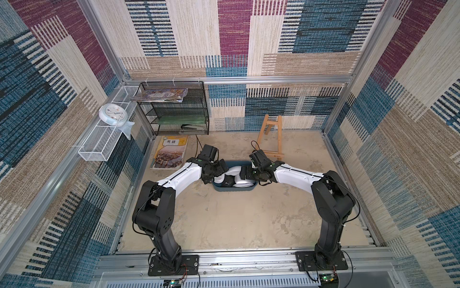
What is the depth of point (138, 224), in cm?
48.8
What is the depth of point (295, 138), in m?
1.19
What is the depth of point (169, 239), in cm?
59.0
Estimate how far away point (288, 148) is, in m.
1.14
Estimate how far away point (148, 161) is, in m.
1.09
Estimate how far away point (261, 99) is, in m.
1.08
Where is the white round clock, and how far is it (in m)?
(115, 115), 0.764 m
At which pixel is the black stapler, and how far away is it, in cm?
(184, 126), 112.0 cm
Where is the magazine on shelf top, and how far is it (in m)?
(156, 95), 0.884 m
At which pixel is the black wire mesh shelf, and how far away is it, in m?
(184, 117), 1.132 m
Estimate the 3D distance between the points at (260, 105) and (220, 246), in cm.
79.2
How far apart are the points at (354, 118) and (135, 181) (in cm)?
127.6
